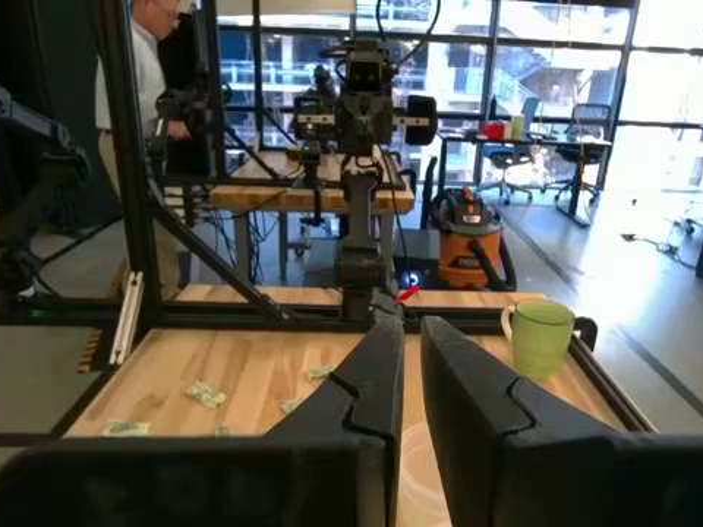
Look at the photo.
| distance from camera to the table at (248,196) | 175 centimetres |
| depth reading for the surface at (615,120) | 424 centimetres |
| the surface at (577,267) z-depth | 341 centimetres |
